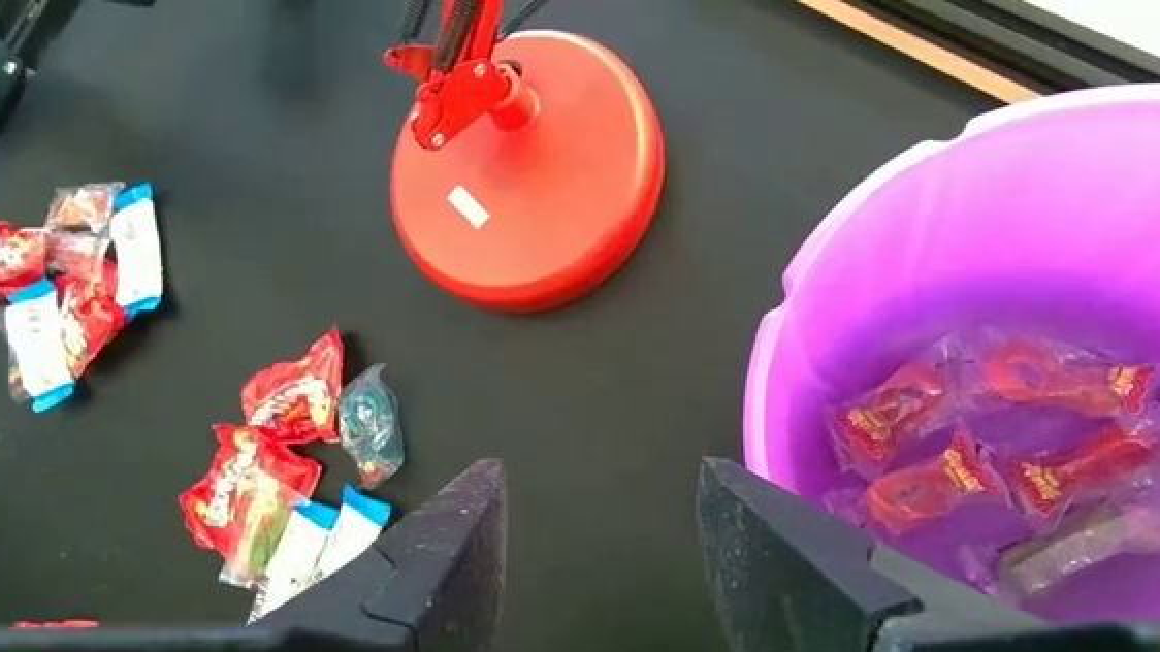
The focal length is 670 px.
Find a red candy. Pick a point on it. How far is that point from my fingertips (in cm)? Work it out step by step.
Where the fingertips would meet: at (615, 487), depth: about 10.9 cm
Red candy: at (933, 485), depth: about 26.6 cm
Ahead = object depth - fingertip depth = 26.6 - 10.9 = 15.7 cm
Right of the fingertips: about 14.3 cm
Down from the fingertips: about 2.6 cm
Distance = sqrt(ahead^2 + right^2 + down^2) = sqrt(15.7^2 + 14.3^2 + 2.6^2) = 21.4 cm
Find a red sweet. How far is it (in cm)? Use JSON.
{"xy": [292, 390], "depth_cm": 37.6}
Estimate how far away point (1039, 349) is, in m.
0.262
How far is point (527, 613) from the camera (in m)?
0.338
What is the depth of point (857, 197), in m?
0.182
